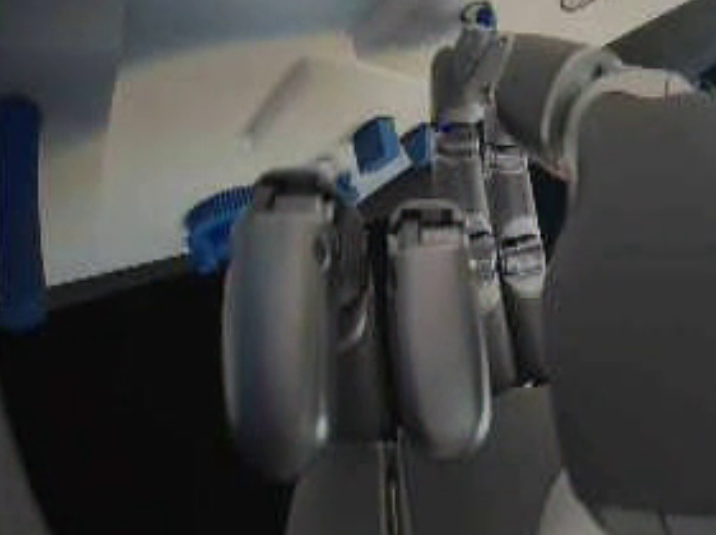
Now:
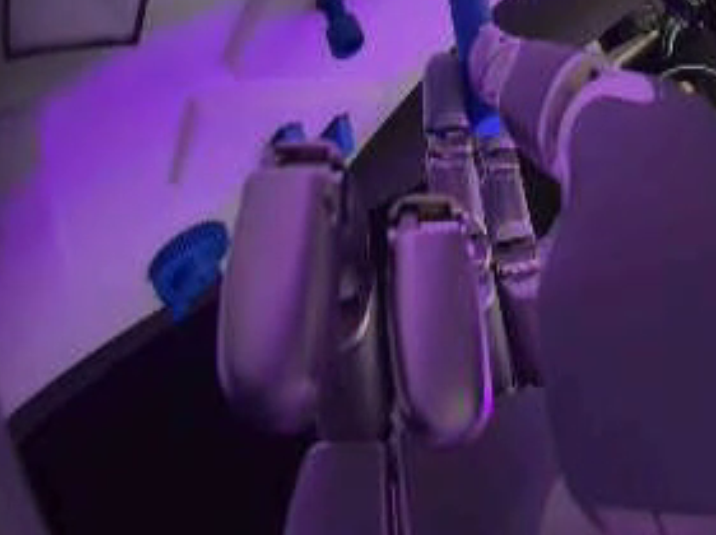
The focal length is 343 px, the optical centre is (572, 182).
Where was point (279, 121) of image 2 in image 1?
[375, 112]
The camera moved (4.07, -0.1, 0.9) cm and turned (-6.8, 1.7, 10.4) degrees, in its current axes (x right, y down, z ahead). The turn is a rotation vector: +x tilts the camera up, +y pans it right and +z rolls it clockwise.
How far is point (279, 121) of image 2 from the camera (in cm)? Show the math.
Match in image 1: (375, 112)
Lens distortion: too large to triangulate
Depth by eye ≈ 13.2 cm
